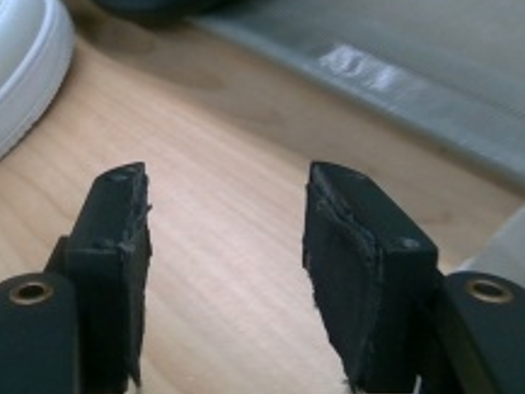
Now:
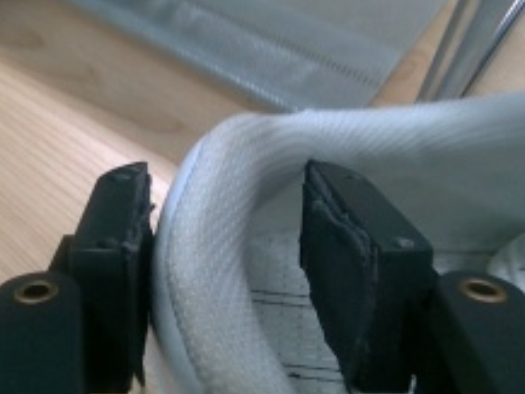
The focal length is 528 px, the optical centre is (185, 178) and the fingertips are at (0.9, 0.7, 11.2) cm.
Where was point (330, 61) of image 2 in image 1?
out of view
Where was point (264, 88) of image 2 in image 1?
[462, 138]
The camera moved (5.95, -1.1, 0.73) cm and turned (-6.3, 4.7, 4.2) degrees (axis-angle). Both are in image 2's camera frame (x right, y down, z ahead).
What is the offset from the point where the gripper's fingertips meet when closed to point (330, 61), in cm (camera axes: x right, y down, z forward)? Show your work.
Same point in image 1: out of view, so can't triangulate
Depth by eye ≈ 20.5 cm
Right of the camera = (x - centre x) * depth / focal length = (330 - 185) * 20.5 / 528 = 5.6 cm
Down from the camera = (y - centre y) * depth / focal length = (61 - 178) * 20.5 / 528 = -4.5 cm
Offset = (right, down, depth) - fingertips = (5.6, -4.5, 20.5) - (0.9, 0.7, 11.2) = (4.7, -5.2, 9.3) cm
Would the fingertips close on that exact spot? no
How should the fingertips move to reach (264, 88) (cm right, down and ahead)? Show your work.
Same point in image 1: (462, 138)
Lens distortion: small
Without the rotation = (462, 138) rotated by (6.3, -4.7, -4.2) degrees = (407, 63)
Disparity in x = 407 - 264 = 143 px
Pixels from centre = 407 - 185 = 222 px
Depth = (focal length * move right - pixels from centre * move ahead) / disparity = (528 * 5.95 - 222 * 0.73) / 143 = (3141.6 - 162.06) / 143 = 2979.54 / 143 = 20.8 cm
Right of the camera = (x - centre x) * depth / focal length = (264 - 185) * 20.8 / 528 = 3.1 cm
Down from the camera = (y - centre y) * depth / focal length = (88 - 178) * 20.8 / 528 = -3.5 cm
Offset = (right, down, depth) - fingertips = (3.1, -3.5, 20.8) - (0.9, 0.7, 11.2) = (2.2, -4.2, 9.6) cm
Would the fingertips close on that exact spot? no
